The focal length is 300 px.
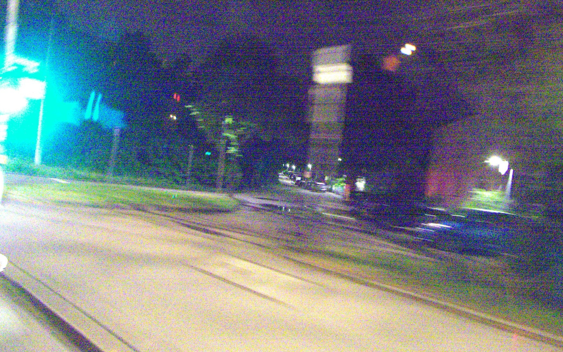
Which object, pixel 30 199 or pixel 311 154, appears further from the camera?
pixel 311 154

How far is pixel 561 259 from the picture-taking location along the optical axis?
4544 millimetres

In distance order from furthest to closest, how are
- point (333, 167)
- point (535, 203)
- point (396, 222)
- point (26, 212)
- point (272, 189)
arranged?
point (272, 189), point (333, 167), point (396, 222), point (26, 212), point (535, 203)

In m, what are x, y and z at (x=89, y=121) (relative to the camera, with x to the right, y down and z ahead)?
(-16.65, -4.53, 26.10)

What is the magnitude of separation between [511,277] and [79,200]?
1065cm

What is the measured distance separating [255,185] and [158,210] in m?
37.7

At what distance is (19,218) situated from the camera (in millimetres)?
6271

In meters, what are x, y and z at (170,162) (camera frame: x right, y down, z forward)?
(-10.54, -1.27, 28.32)

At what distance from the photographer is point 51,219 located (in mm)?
6503

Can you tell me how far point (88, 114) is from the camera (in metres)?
26.2

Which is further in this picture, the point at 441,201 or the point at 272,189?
the point at 272,189

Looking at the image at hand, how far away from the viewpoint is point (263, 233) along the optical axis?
8436 mm

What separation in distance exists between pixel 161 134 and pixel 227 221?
22539 mm

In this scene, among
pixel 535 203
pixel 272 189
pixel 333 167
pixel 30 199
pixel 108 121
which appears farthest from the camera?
pixel 272 189

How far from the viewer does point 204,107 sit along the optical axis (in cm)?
1729

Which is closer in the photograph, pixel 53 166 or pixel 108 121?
pixel 53 166

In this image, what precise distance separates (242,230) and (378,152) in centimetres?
2056

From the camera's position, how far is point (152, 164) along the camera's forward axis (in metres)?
27.6

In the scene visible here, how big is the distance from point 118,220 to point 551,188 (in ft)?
28.4

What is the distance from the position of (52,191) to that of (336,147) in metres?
21.7

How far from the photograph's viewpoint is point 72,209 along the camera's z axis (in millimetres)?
7838

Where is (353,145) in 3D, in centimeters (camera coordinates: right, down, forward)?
(748, -306, 3061)

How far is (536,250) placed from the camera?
5971mm
